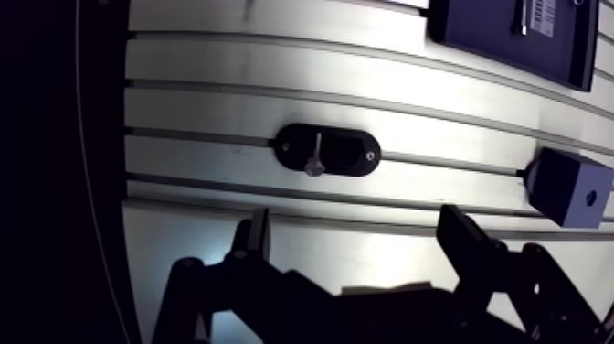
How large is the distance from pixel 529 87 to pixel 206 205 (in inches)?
15.31

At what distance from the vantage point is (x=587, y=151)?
1.125 feet

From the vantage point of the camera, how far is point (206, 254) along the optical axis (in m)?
0.365

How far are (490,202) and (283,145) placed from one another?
9.73 inches

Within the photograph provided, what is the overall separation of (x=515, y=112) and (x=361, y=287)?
10.46 inches

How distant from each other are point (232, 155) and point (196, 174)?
0.140ft

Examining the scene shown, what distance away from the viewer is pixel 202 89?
32.9 centimetres

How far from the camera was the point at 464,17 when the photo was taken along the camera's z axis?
0.967 ft

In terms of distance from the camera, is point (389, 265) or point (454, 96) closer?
point (454, 96)

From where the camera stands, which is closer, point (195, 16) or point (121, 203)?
point (195, 16)

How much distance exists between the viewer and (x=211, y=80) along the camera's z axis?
322mm

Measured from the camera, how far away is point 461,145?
34.2cm

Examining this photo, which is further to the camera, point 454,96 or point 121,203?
point 121,203

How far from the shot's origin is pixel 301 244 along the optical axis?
14.23 inches

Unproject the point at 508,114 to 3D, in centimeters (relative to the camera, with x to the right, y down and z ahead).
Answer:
(23.7, -6.7, 33.0)

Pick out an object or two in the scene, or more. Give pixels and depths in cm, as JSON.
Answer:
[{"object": "black oval holder", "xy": [327, 149], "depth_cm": 33.2}, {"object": "blue-grey cube", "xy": [568, 188], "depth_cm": 29.1}]

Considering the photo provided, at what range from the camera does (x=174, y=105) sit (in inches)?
12.94

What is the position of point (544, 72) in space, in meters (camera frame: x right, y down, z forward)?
(0.282, -0.116, 0.309)
